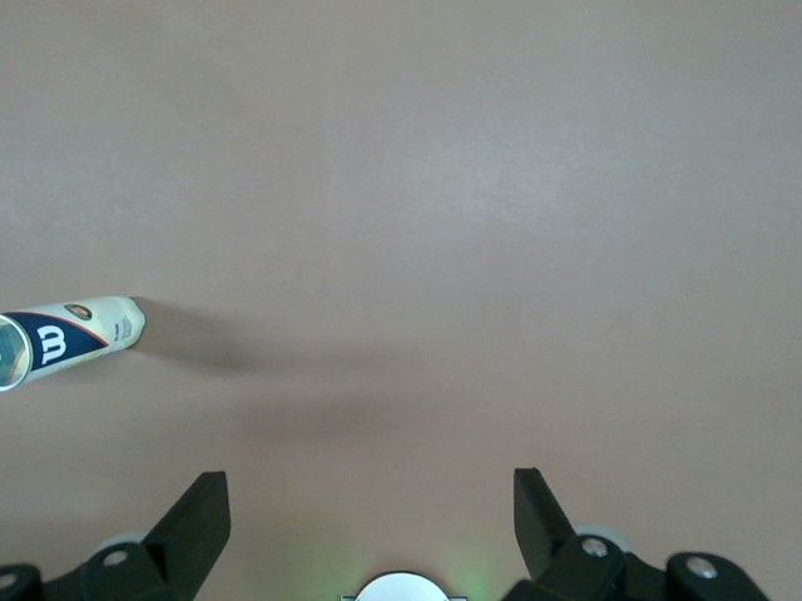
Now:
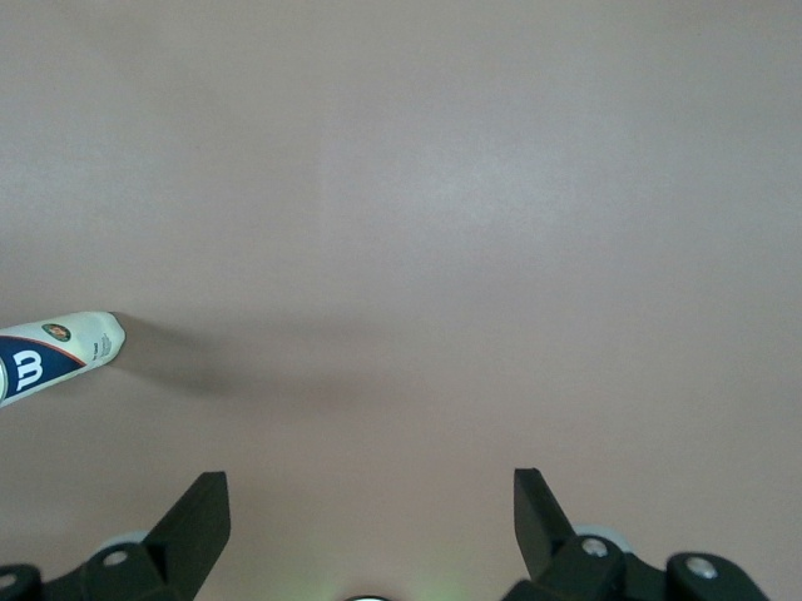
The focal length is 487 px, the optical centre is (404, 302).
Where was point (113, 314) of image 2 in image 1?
[133, 299]
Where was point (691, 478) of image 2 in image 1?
[723, 437]
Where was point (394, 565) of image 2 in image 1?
[422, 539]
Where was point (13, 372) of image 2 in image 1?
[37, 346]
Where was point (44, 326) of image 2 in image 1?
[66, 306]
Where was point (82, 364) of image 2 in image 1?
[104, 344]
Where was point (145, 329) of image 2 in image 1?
[165, 313]
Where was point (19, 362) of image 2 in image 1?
[43, 336]
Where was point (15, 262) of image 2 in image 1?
[38, 253]
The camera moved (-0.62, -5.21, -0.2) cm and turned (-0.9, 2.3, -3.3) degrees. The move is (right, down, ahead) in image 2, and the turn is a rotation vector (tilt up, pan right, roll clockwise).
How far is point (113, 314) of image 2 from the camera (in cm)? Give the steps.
In image 1: (133, 299)
Lens distortion: small
Corrected for the turn = (133, 299) rotated by (0.9, -2.3, 3.3) degrees = (108, 275)
Parallax in y = 275 - 314 = -39 px
Pixels from centre = 275 - 302 = -27 px
Depth = (focal length * move down - pixels from centre * move ahead) / parallax = (487 * (-5.21) - (-27) * (-0.2)) / (-39) = (-2537.27 - 5.4) / (-39) = -2542.67 / (-39) = 65.2 cm
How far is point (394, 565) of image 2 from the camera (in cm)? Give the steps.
In image 1: (422, 539)
Lens distortion: small
Corrected for the turn = (422, 539) rotated by (0.9, -2.3, 3.3) degrees = (389, 530)
Parallax in y = 530 - 565 = -35 px
Pixels from centre = 530 - 302 = 228 px
Depth = (focal length * move down - pixels from centre * move ahead) / parallax = (487 * (-5.21) - 228 * (-0.2)) / (-35) = (-2537.27 - (-45.6)) / (-35) = -2491.67 / (-35) = 71.2 cm
